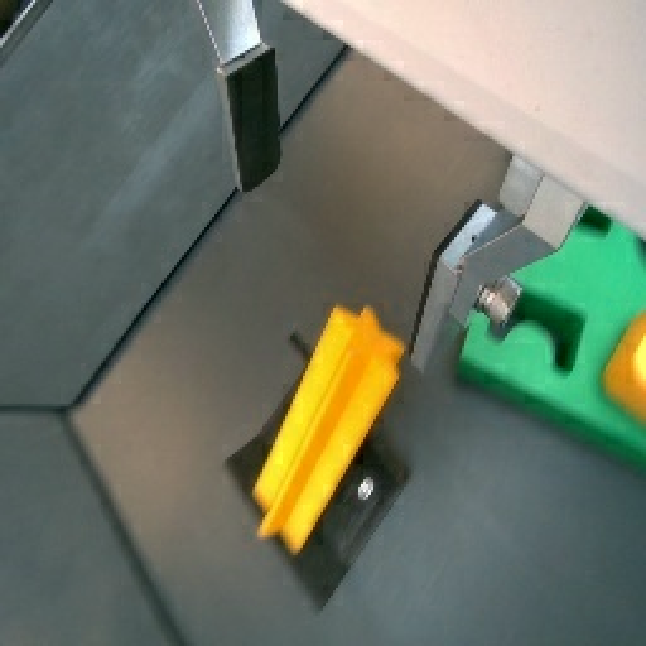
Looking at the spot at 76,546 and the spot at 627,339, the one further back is the spot at 76,546.
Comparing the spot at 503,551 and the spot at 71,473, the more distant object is the spot at 71,473.
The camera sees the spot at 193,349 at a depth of 0.412 m.
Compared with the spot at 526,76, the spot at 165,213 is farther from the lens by 0.347 m.
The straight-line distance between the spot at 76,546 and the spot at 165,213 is 0.257 m.
